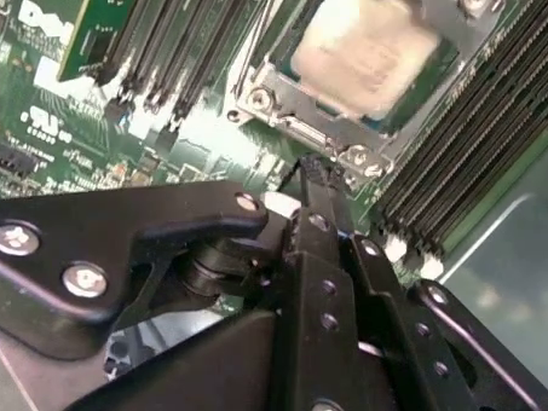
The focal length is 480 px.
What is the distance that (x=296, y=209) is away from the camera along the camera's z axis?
127 mm

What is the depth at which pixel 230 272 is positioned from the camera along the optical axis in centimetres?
11.0

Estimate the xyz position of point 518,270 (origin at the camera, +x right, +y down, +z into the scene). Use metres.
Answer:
(0.096, 0.025, 0.185)

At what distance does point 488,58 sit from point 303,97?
7.1 centimetres

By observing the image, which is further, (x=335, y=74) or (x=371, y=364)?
(x=335, y=74)

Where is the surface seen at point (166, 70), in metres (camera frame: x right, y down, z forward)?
(-0.040, -0.050, 0.181)

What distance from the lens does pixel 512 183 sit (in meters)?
0.204

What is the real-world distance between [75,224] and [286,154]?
0.423 ft

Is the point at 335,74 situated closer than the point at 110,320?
No

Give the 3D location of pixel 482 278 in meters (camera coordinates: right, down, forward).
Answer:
(0.088, 0.031, 0.201)

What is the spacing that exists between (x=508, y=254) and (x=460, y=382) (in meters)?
0.128

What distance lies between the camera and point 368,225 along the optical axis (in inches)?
8.47

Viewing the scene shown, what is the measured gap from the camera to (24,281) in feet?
0.209

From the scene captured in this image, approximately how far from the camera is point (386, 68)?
0.175 m

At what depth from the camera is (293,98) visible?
18.3 centimetres

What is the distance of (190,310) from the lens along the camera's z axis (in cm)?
10.6

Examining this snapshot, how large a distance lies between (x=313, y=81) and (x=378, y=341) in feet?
0.362

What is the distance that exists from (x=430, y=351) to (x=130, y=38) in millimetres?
146

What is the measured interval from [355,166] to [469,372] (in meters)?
0.109

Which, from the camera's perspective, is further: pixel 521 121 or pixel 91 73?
pixel 521 121

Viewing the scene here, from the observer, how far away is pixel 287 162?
7.94 inches

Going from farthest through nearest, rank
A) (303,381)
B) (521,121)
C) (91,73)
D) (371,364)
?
(521,121) → (91,73) → (371,364) → (303,381)

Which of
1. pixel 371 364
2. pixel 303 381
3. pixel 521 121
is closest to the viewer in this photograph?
pixel 303 381
